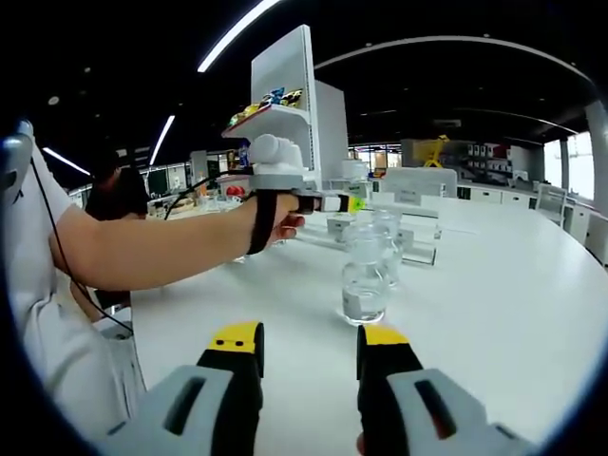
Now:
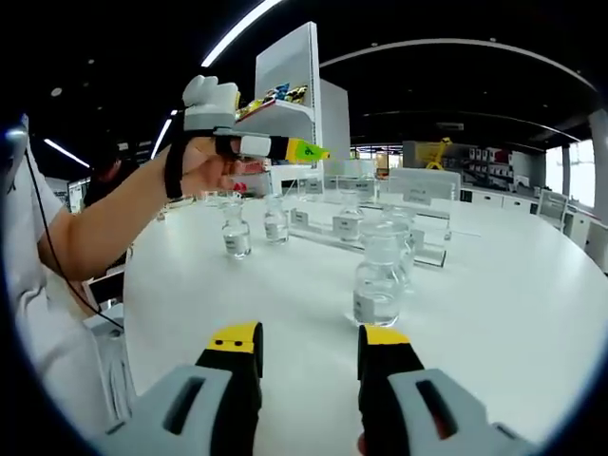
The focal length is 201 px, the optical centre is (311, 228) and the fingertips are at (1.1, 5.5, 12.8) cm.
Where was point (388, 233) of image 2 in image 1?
[370, 236]
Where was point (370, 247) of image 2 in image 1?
[354, 249]
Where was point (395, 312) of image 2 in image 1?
[382, 307]
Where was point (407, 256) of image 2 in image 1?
[394, 255]
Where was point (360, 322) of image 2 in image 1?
[353, 319]
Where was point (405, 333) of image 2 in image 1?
[402, 333]
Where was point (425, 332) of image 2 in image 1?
[412, 327]
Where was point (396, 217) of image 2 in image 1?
[382, 219]
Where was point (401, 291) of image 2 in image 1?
[386, 288]
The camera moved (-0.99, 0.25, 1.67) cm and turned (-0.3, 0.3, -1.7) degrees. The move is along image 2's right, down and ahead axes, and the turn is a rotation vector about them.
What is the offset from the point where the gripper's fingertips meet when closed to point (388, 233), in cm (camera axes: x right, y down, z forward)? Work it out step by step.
Same point in image 1: (370, 236)
Lens distortion: too large to triangulate
Depth ≈ 13.2 cm
Right of the camera ≈ 5.3 cm
Down from the camera ≈ 0.4 cm
Offset = (right, down, depth) - fingertips = (5.3, 0.4, 13.2) - (1.1, 5.5, 12.8) = (4.2, -5.1, 0.4) cm
If I closed now, would that point be between the fingertips? no
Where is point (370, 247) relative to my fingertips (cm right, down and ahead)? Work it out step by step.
Same point in image 1: (354, 249)
Lens distortion: small
Corrected for the turn = (354, 249) rotated by (0.3, -0.3, 1.7) degrees = (352, 249)
Disparity in x = 352 - 370 = -18 px
Pixels from centre = 352 - 311 = 41 px
Depth = (focal length × move right - pixels from centre × move ahead) / disparity = (201 × (-0.99) - 41 × 1.67) / (-18) = (-198.99 - 68.47) / (-18) = -267.46 / (-18) = 14.9 cm
Right of the camera = (x - centre x) × depth / focal length = (370 - 311) × 14.9 / 201 = 4.4 cm
Down from the camera = (y - centre y) × depth / focal length = (247 - 228) × 14.9 / 201 = 1.4 cm
Offset = (right, down, depth) - fingertips = (4.4, 1.4, 14.9) - (1.1, 5.5, 12.8) = (3.3, -4.1, 2.1) cm
If I closed now, would that point be between the fingertips? no
